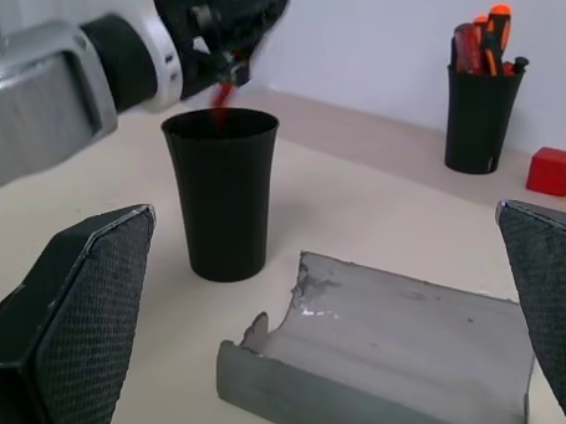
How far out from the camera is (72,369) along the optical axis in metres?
0.07

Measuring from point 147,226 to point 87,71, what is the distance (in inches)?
5.66

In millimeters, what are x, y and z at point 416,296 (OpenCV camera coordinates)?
(91, 57, 338)

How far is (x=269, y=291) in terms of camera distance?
351mm

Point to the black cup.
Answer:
(220, 188)

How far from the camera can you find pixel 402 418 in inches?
8.60

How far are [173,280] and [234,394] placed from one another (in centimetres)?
13.1

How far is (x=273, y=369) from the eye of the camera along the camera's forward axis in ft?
0.78

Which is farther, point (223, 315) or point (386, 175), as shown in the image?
point (386, 175)

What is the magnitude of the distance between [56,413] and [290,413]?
7.80 inches

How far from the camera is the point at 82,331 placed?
0.222 feet

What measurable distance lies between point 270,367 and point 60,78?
16.2cm

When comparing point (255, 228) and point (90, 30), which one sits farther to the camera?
point (255, 228)

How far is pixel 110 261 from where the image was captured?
0.255 feet

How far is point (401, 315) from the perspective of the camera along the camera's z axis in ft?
1.06

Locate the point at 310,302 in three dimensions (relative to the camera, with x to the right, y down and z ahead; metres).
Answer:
(0.018, 0.061, 0.334)

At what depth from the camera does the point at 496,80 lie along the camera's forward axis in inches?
20.04

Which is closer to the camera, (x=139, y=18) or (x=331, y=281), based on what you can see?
(x=139, y=18)
